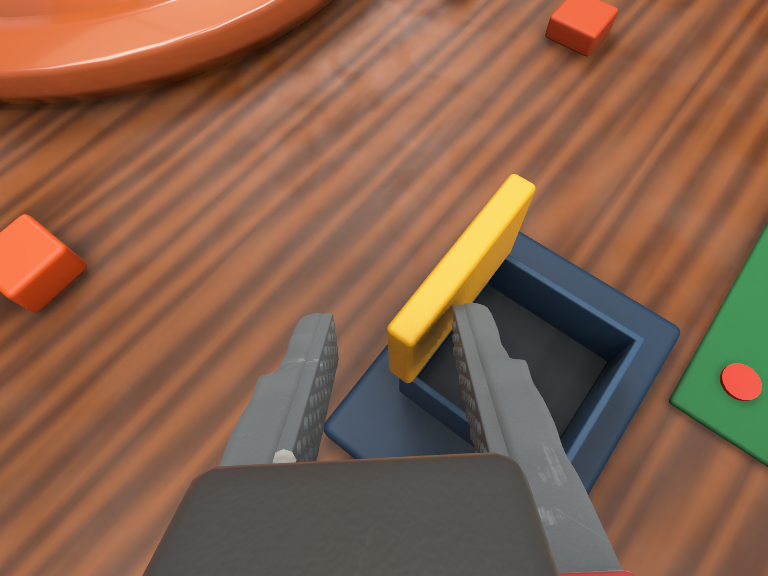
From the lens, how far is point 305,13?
0.317m

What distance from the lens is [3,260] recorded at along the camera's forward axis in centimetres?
24.0

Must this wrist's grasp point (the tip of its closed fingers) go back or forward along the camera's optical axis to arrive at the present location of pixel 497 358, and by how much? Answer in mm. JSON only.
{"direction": "back", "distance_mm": 40}

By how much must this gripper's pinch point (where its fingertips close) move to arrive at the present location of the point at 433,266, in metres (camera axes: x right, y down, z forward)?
(0.021, -0.025, 0.090)

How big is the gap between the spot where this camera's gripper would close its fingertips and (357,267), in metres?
0.095

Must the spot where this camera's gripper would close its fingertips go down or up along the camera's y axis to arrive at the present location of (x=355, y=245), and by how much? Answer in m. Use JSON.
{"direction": "up", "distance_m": 0.035}

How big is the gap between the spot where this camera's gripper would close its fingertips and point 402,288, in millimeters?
87

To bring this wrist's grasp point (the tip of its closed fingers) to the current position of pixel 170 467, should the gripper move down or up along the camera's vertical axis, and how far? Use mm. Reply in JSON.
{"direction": "down", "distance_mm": 61}

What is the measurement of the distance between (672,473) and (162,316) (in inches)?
9.23

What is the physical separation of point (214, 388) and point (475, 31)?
257mm

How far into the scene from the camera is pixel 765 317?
23.8 cm

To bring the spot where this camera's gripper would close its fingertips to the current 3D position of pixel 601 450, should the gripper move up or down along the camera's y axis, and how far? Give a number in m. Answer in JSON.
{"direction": "down", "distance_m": 0.050}

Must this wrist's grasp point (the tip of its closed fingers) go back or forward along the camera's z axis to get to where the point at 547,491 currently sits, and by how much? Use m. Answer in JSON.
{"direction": "back", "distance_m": 0.082}

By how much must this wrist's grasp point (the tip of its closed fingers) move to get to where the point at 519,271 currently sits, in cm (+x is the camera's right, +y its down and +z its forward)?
(5.1, -2.1, 4.4)

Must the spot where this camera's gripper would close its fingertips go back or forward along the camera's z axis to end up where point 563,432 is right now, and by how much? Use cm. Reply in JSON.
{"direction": "forward", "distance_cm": 4.1}

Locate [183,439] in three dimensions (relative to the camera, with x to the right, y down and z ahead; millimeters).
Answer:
(-86, 65, 227)

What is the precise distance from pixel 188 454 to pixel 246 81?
212 mm

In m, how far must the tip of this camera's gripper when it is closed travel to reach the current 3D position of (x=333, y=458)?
0.082

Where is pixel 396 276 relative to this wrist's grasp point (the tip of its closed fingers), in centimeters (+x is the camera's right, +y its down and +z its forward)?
(0.3, -2.0, 8.8)

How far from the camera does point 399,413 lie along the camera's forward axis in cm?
21.7
